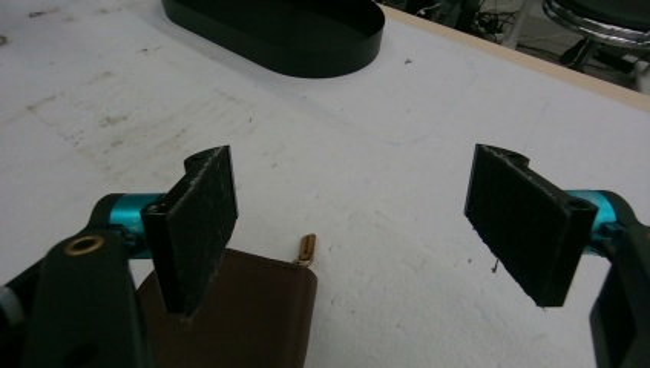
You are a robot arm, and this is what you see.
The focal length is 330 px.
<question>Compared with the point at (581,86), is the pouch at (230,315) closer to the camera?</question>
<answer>yep</answer>
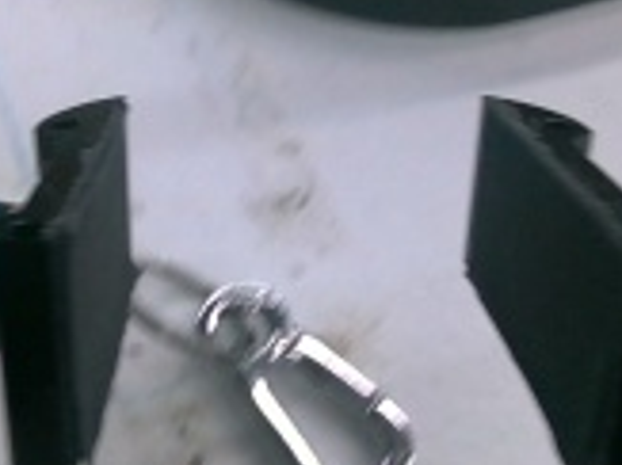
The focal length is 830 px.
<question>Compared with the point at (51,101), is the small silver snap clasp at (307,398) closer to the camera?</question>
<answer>yep</answer>
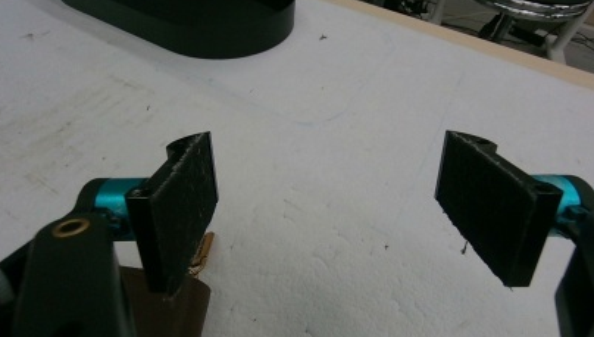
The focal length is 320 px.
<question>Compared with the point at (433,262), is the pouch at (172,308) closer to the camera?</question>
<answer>yep</answer>
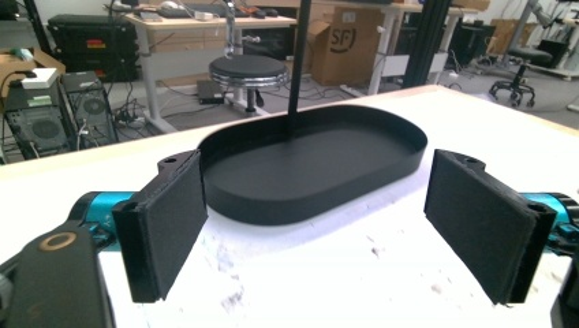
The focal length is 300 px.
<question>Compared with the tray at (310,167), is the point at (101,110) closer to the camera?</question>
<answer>nope</answer>
